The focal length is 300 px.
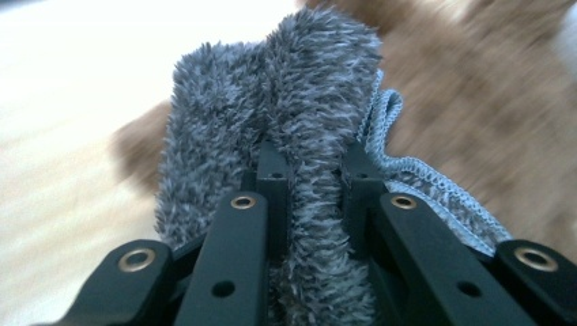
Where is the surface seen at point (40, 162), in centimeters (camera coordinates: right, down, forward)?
(-17.6, -0.1, 20.7)

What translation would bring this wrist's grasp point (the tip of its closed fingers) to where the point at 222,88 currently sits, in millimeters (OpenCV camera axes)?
(-30, -24, 6)

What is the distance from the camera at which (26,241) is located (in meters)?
0.18

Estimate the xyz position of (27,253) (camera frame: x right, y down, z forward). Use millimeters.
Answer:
(-157, 54, 177)

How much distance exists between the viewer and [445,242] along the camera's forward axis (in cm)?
6.0

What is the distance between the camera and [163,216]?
4.01 inches

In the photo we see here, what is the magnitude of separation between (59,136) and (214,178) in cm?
18.7

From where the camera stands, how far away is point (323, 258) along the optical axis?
0.08 m

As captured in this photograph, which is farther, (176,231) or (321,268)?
(176,231)

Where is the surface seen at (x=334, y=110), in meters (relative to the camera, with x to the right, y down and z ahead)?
(0.015, -0.017, 0.095)

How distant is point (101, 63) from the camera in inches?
10.15

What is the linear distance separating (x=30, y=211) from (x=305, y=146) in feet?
0.66

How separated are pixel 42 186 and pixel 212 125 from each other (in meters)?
0.17

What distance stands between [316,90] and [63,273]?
183 millimetres

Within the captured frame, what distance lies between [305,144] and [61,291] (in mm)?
173

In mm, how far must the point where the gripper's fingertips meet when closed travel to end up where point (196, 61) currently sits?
56

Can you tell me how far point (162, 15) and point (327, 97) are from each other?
27.4cm

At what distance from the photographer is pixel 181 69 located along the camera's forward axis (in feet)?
0.39

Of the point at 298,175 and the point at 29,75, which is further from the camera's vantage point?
the point at 29,75

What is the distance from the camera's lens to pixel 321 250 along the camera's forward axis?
0.266 feet

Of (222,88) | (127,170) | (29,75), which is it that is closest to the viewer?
(222,88)

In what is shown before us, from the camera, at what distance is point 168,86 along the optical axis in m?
0.25

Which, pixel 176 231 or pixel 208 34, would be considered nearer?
pixel 176 231

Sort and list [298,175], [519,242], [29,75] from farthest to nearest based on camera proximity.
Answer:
[29,75] → [298,175] → [519,242]

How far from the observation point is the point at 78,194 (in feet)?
0.65

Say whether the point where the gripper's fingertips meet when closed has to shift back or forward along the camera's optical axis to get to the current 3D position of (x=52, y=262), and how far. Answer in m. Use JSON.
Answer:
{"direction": "forward", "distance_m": 0.067}

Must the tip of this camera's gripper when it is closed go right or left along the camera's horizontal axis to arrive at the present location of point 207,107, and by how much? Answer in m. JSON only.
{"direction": "left", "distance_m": 0.035}
